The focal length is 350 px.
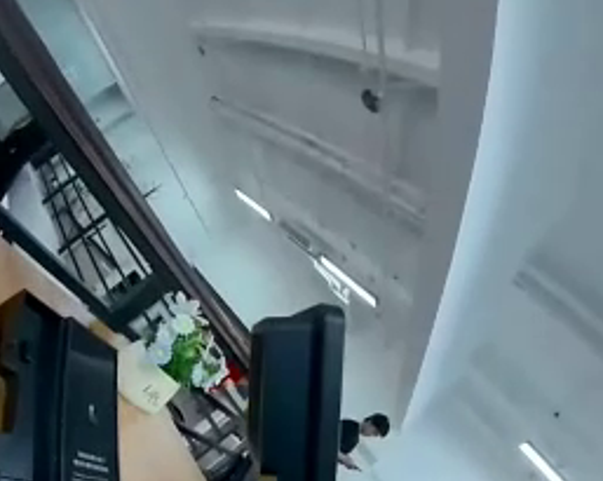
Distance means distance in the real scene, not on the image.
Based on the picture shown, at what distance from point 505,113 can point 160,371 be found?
153.5 cm

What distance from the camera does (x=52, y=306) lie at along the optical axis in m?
0.496

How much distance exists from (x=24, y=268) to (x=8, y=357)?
374mm

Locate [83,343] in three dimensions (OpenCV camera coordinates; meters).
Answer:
(-0.194, 0.081, 0.272)

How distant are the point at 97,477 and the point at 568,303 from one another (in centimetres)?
332.9

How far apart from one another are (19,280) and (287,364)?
1.780 feet

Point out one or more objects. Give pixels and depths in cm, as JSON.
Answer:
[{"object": "handset", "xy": [296, 430], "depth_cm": 8.7}]

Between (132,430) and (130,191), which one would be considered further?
(130,191)

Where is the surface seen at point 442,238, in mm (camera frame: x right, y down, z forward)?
(728, -34, 1824)

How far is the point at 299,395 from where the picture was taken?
91mm

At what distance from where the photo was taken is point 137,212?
0.713 meters

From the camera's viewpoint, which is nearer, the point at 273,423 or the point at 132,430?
the point at 273,423

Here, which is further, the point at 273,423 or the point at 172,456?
the point at 172,456

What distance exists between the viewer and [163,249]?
0.791 m

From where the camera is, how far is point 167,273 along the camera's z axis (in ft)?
2.740

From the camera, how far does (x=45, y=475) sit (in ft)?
0.562

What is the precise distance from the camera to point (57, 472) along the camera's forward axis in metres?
0.179

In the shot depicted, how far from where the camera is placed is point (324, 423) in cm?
8.8
